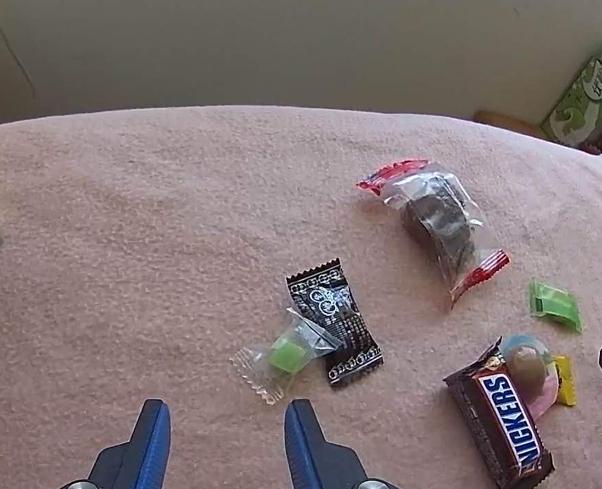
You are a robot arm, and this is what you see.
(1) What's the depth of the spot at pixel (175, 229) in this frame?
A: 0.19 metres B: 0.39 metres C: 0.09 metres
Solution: A
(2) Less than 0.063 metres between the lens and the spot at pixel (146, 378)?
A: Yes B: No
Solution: B
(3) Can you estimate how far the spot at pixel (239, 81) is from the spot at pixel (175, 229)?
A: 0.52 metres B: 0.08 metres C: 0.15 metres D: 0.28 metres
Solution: A
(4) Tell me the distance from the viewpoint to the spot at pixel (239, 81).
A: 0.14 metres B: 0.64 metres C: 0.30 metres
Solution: B
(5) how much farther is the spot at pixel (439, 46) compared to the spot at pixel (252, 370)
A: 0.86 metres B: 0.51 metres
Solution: B
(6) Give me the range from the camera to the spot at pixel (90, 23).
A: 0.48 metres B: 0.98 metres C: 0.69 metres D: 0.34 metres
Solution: A
